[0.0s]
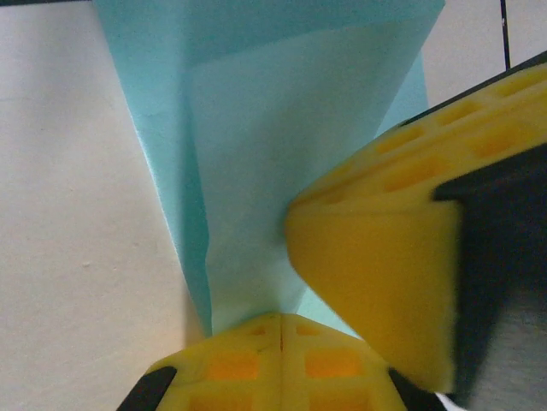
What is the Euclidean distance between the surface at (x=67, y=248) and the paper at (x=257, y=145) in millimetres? Roughly 49 millimetres.
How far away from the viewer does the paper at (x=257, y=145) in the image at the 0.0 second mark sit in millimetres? Looks like 87 millimetres.
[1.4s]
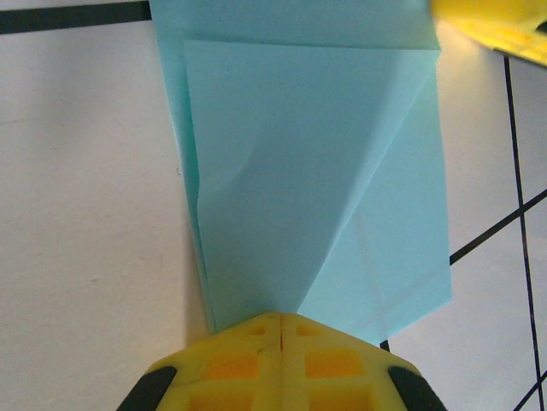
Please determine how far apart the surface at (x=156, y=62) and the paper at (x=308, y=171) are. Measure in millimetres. Roughly 48 millimetres.
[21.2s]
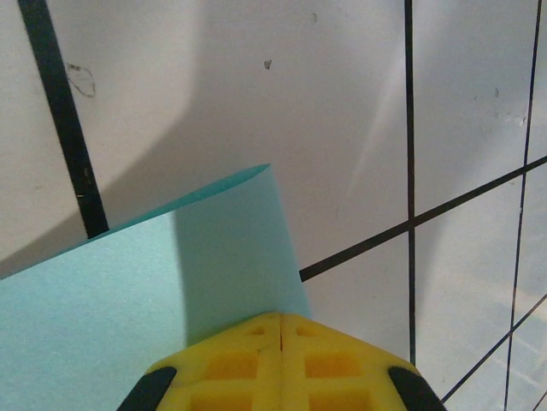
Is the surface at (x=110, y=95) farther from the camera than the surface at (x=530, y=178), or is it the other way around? The more distant is the surface at (x=530, y=178).
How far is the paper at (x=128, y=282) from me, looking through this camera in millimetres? Its depth is about 67 millimetres.
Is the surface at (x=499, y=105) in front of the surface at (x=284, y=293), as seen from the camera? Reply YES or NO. NO.
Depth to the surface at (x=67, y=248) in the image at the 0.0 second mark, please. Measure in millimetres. Estimated at 68 millimetres.
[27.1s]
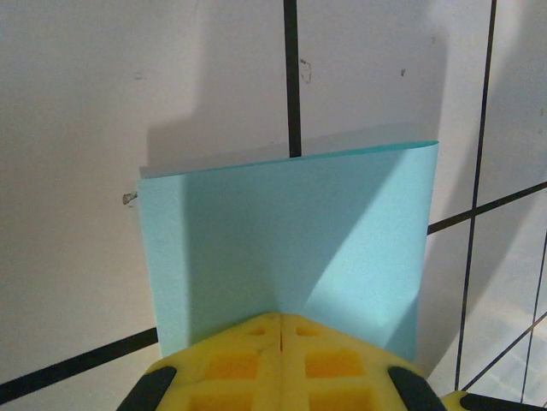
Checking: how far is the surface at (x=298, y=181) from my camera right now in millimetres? I'd say 86 millimetres.
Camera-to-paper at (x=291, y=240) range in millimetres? Approximately 89 millimetres.
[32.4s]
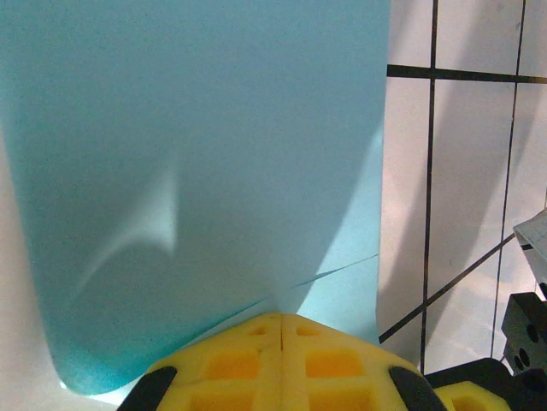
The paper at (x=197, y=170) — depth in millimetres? 72 millimetres.
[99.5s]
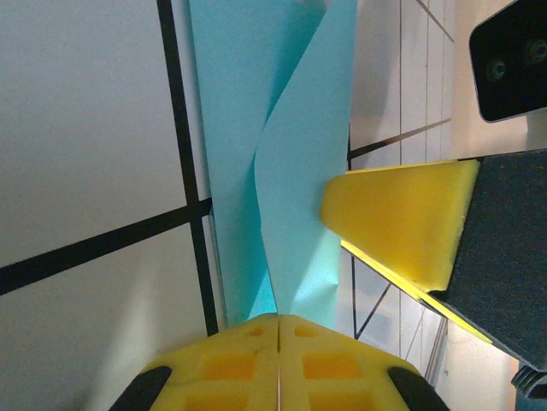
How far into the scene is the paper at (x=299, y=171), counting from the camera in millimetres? Roughly 107 millimetres.
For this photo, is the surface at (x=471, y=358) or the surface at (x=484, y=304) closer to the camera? The surface at (x=484, y=304) is in front.
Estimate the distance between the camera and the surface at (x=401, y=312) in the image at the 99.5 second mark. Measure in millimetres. Somewhere near 281 millimetres.
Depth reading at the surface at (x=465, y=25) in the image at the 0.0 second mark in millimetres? The camera is 126 millimetres from the surface at (x=465, y=25) in the image at the 0.0 second mark.
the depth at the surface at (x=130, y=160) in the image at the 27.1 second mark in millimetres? Roughly 65 millimetres.
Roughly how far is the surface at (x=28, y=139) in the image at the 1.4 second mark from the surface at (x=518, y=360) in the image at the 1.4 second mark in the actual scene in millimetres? The distance is about 222 millimetres.
